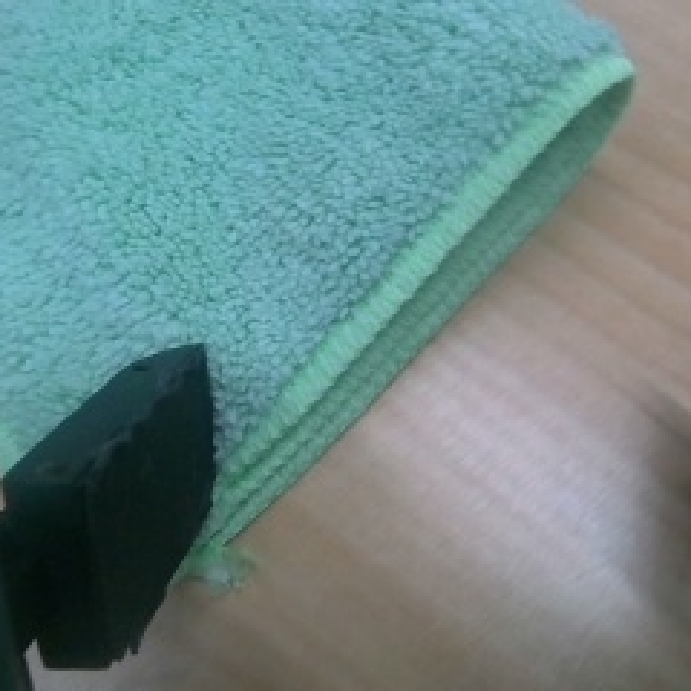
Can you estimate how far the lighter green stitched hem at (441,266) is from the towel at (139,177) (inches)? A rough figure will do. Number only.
2
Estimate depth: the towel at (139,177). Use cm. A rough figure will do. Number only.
10
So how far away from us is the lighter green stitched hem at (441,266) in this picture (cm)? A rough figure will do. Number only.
10
